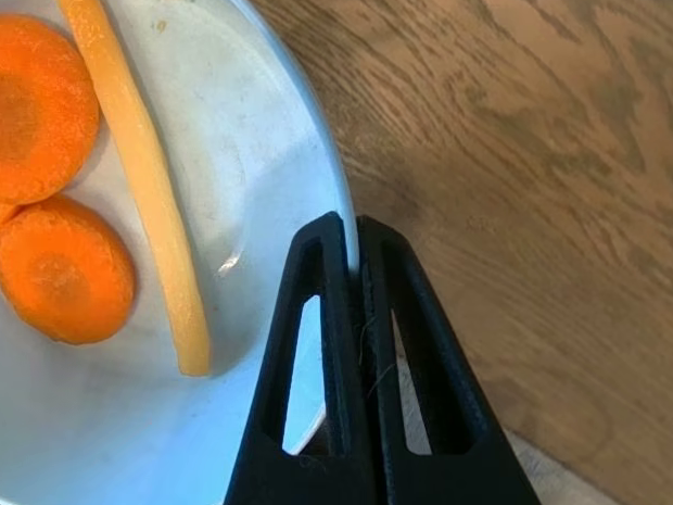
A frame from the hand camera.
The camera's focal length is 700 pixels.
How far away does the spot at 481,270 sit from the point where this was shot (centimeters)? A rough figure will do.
63 cm
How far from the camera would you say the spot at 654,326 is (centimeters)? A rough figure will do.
65 cm
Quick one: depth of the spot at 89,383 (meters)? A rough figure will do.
0.17 m
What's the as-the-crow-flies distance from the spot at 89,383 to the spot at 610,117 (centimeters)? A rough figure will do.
49 cm
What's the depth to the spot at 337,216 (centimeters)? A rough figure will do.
13 cm
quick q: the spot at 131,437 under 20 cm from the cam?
yes
